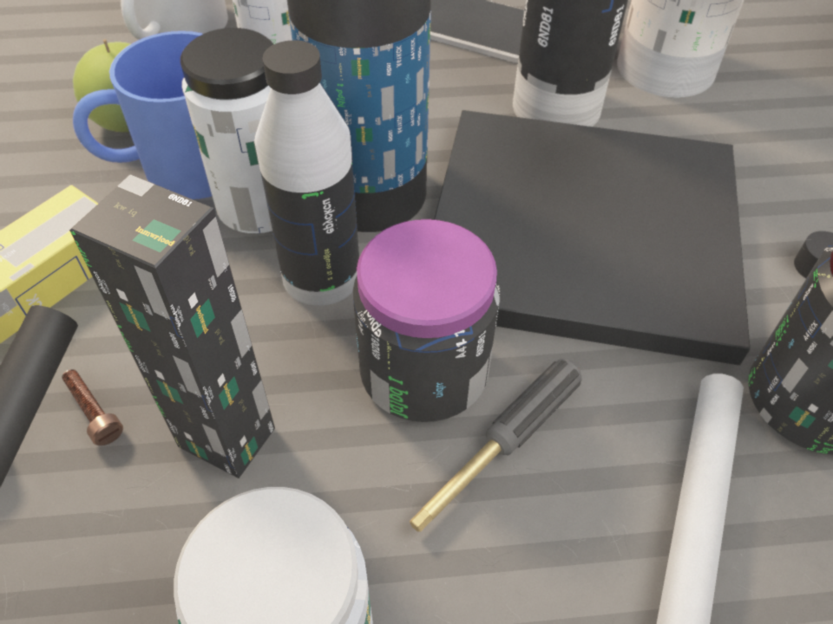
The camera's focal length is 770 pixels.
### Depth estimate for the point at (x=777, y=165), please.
around 62.0cm

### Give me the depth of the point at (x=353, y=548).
around 32.3cm

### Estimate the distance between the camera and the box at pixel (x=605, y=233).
around 54.5cm

